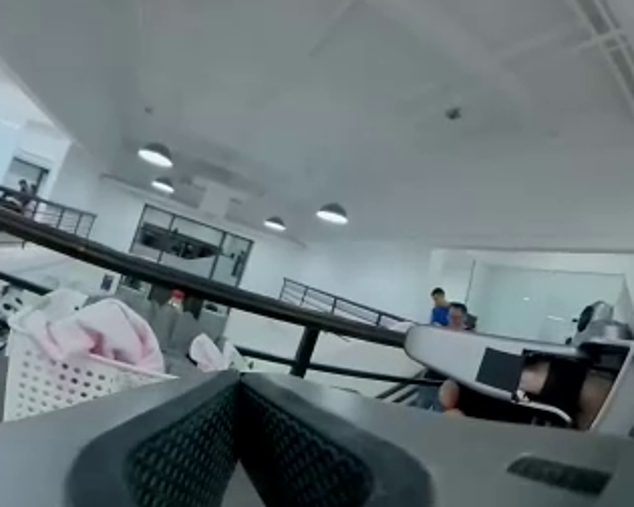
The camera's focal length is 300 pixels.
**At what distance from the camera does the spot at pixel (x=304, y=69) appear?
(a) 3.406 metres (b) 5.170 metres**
(a) 3.406 metres

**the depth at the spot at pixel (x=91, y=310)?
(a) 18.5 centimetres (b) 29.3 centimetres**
(b) 29.3 centimetres

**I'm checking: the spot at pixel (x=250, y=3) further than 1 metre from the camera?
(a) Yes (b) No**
(a) Yes

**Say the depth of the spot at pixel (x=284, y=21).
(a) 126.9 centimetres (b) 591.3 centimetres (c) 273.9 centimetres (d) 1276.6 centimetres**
(c) 273.9 centimetres

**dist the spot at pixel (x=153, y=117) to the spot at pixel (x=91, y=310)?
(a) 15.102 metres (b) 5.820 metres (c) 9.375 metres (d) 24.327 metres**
(b) 5.820 metres

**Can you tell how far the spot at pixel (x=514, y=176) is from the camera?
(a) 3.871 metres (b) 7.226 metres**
(a) 3.871 metres

